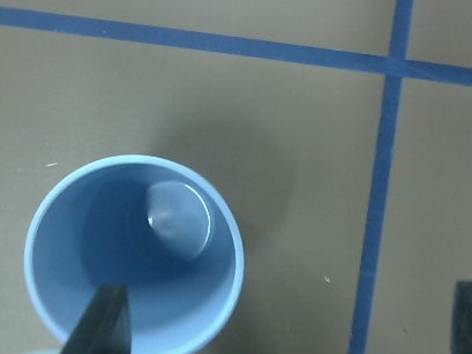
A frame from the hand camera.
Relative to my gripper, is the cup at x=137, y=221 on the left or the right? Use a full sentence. To bring the tool in line with the cup at x=137, y=221, nudge it left.
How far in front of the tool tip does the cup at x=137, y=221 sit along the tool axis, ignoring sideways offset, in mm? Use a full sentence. Depth-wise, along the approach, the cup at x=137, y=221 lies in front of the fingers by 131 mm.
